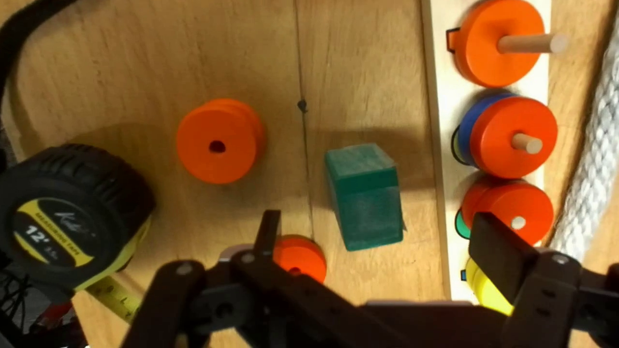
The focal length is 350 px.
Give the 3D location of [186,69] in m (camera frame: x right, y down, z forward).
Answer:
(-0.059, -0.050, 0.167)

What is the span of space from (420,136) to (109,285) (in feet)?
0.612

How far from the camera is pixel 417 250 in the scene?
0.215 meters

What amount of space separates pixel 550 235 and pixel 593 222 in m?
0.023

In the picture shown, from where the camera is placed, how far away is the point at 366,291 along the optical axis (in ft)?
0.732

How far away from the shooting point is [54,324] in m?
0.398

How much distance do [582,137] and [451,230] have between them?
0.290 feet

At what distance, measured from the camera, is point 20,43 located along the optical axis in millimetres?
158

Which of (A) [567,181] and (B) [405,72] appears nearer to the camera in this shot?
(B) [405,72]

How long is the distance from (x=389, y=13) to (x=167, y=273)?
146mm

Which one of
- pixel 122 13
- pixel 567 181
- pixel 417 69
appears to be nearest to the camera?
pixel 122 13

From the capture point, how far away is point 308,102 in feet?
0.584

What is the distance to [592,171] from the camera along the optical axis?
0.191 m

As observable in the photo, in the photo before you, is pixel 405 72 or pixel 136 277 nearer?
pixel 405 72

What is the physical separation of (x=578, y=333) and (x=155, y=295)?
30.1 cm

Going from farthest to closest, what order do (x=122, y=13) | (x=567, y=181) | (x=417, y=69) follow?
1. (x=567, y=181)
2. (x=417, y=69)
3. (x=122, y=13)

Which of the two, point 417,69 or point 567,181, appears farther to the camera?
point 567,181

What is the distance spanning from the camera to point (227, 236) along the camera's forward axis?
201 mm

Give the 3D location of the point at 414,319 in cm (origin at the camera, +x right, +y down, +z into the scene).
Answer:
(2.6, 3.6, 9.0)

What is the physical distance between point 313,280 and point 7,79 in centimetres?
17.1

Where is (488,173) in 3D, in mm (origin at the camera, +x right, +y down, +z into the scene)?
(85, -1, 170)

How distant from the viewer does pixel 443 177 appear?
18.7 centimetres

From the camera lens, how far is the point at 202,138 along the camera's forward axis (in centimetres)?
15.9
